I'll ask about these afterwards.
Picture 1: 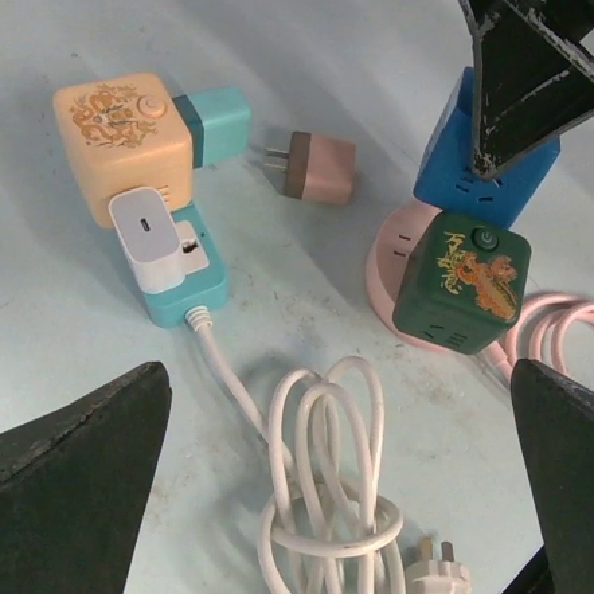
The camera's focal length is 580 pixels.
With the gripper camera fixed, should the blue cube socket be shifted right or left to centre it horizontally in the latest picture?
left
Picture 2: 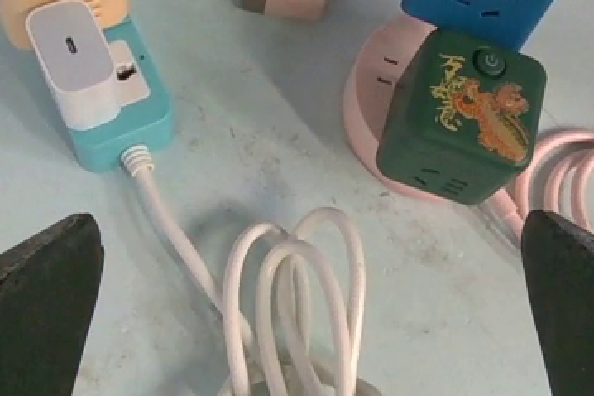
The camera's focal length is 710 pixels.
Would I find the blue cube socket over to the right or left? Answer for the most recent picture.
right
